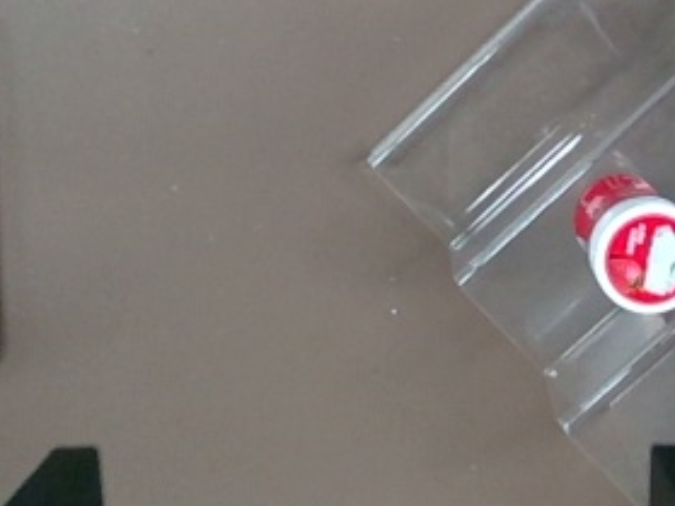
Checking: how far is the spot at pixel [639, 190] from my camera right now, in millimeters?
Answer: around 423 mm
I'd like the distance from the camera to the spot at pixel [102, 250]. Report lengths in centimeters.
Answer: around 65.1 cm
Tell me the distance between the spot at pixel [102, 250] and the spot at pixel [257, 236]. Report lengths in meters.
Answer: around 0.102 m
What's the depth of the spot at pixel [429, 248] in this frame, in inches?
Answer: around 24.5 in
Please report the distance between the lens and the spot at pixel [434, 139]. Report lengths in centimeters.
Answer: around 59.6 cm
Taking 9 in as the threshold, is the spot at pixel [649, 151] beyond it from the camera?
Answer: yes
